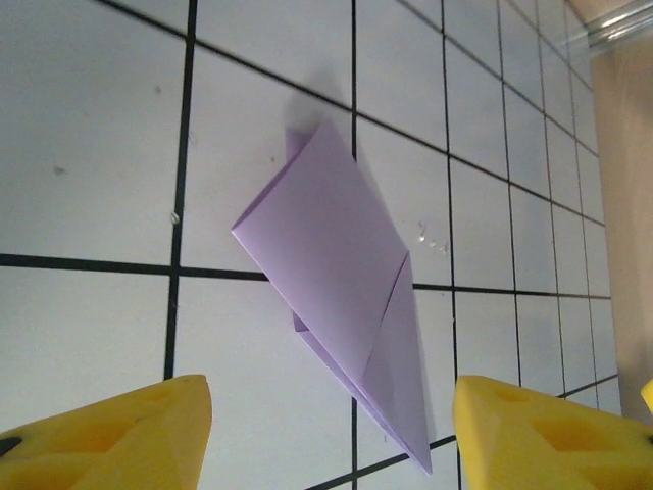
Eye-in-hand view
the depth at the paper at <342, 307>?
0.21 m
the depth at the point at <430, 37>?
0.30 m
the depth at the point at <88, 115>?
0.14 m
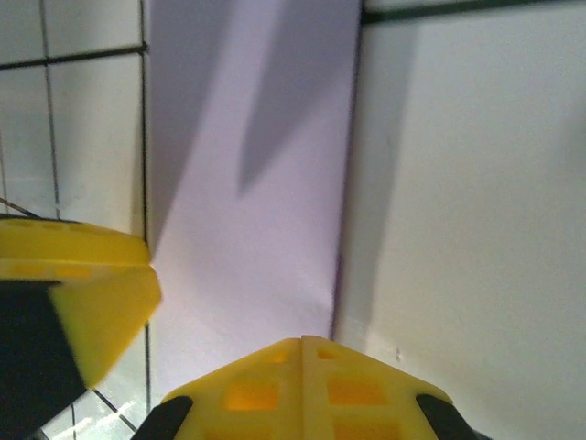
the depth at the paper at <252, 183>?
0.12 m
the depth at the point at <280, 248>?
0.12 m
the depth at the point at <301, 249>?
0.12 m
